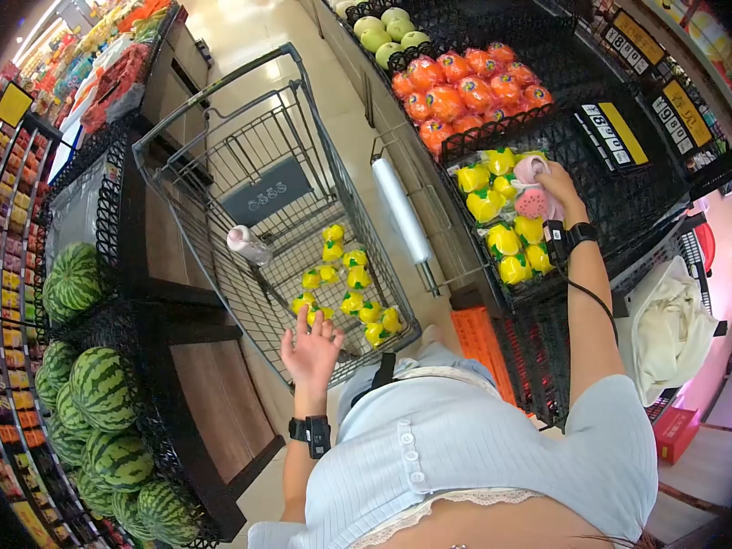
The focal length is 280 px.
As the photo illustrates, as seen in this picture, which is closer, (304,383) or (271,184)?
(304,383)

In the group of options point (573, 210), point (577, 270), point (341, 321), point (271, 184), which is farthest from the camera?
point (341, 321)

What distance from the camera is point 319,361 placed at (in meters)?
0.44

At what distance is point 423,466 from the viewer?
7.38 inches

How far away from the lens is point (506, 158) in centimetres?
50.8

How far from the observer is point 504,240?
499 millimetres

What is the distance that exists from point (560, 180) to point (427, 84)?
13.76 inches

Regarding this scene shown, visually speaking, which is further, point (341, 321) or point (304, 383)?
point (341, 321)

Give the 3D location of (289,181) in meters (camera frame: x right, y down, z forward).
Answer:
(-0.237, -0.286, 0.812)

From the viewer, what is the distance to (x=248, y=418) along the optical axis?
1064mm

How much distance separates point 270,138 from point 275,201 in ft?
0.71

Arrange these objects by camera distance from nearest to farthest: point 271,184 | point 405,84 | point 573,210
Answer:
point 573,210 < point 405,84 < point 271,184

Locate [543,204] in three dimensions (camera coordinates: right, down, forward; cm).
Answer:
(32.9, -13.1, 43.6)

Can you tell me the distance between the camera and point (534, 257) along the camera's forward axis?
1.614 ft

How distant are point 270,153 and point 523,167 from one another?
0.65 meters

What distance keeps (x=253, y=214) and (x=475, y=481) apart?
2.921ft

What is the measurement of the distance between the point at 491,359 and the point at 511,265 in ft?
1.94

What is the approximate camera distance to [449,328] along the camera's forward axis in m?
1.36

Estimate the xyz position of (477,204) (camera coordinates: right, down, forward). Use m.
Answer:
(0.221, -0.139, 0.518)

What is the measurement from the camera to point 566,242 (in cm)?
35.6

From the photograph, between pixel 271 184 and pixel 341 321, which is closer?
pixel 271 184

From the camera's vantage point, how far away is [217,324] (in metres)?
1.18

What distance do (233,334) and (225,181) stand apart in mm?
843
